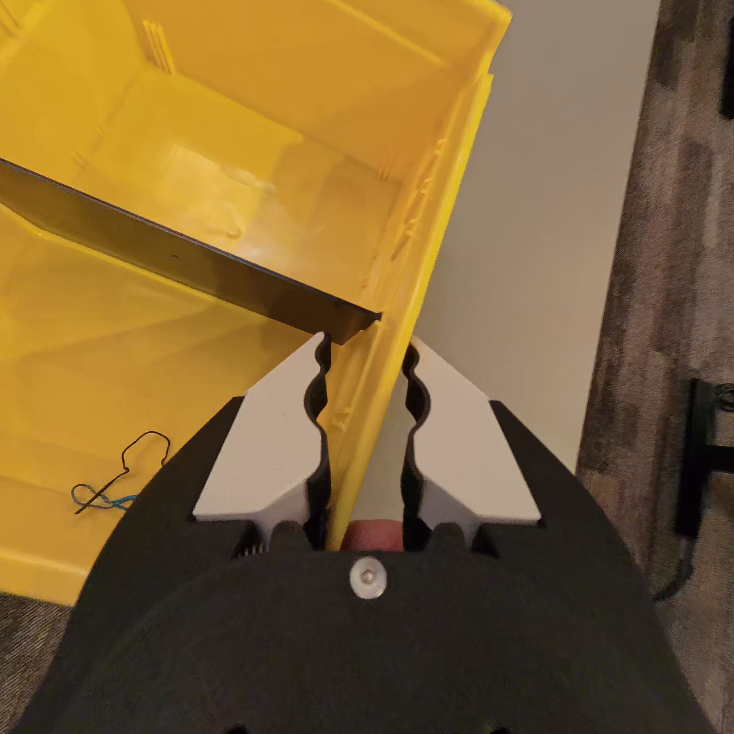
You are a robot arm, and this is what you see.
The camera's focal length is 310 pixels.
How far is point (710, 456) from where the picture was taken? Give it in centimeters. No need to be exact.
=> Point (710, 456) sits about 105 centimeters away.
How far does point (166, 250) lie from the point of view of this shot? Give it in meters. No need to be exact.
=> 0.14 meters, roughly.
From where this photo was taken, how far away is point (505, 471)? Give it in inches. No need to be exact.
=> I'd estimate 3 inches.
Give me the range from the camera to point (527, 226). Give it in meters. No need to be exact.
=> Approximately 0.25 meters.
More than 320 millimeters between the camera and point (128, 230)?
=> no
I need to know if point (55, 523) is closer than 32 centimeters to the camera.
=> yes
